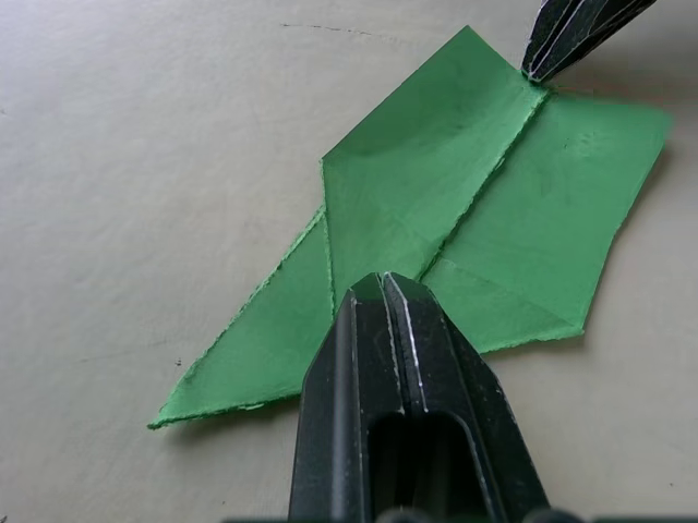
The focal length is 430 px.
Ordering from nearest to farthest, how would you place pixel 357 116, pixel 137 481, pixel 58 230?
pixel 137 481, pixel 58 230, pixel 357 116

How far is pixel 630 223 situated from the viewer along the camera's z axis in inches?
4.63

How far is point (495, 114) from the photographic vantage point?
135mm

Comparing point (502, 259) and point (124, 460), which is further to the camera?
point (502, 259)

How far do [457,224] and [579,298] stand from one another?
35 mm

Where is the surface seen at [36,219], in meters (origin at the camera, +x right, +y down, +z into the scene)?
(-0.082, -0.011, 0.111)

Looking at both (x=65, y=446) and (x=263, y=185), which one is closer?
(x=65, y=446)

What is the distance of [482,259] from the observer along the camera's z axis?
0.364ft

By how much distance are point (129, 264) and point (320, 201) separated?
5.1 cm

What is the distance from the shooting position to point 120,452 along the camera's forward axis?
3.36 inches

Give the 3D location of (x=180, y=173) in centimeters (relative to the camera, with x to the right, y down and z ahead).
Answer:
(-4.7, -2.4, 12.0)

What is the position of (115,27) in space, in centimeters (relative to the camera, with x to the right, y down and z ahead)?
(-8.2, -8.1, 14.8)

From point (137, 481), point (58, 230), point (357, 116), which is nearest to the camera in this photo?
point (137, 481)

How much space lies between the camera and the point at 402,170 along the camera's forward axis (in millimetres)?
123

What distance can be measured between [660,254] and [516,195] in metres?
0.040

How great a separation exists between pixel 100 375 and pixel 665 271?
0.139 m

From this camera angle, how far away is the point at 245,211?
4.52 inches

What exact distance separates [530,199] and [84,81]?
143mm

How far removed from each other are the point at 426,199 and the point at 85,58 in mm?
122

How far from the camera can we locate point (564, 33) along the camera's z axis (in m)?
0.134

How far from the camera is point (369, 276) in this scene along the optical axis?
0.103 m

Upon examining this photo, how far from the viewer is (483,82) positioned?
0.460 feet
